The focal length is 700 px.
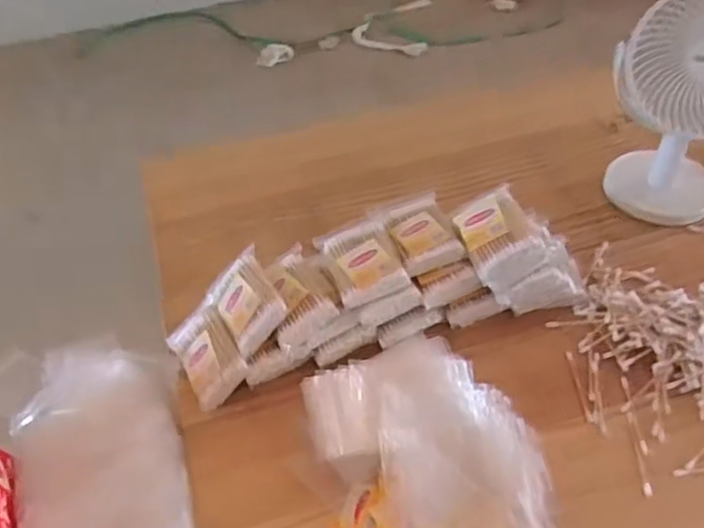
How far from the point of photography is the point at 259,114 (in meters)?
1.72

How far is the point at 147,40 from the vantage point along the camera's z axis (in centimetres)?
206.5

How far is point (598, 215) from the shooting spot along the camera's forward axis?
29.62 inches

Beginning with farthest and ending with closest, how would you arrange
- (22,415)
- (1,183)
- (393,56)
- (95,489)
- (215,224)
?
(393,56), (1,183), (215,224), (22,415), (95,489)

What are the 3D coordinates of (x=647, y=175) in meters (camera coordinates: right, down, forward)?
(0.320, -0.095, 0.759)

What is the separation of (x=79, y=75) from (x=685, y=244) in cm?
171.8

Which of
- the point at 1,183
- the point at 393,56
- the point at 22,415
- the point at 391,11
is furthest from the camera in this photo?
the point at 391,11

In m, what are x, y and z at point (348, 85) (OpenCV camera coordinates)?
(-0.010, -0.453, 1.788)

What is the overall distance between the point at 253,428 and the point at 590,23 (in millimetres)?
1843

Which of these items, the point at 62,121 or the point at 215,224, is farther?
the point at 62,121

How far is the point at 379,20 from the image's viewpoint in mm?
2200

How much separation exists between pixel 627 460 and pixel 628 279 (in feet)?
0.65

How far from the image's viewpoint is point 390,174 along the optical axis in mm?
805

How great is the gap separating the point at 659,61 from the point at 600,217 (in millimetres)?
169

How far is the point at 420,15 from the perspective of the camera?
218.4 centimetres

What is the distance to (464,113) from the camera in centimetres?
93.4

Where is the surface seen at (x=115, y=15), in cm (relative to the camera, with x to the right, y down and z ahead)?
(-68.7, -72.0, 205.3)

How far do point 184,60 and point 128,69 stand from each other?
0.16 m

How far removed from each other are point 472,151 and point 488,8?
1.53 metres

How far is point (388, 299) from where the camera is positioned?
0.59 metres

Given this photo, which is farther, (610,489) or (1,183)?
(1,183)

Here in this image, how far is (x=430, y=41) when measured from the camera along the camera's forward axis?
202.8cm

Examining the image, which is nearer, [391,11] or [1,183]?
[1,183]
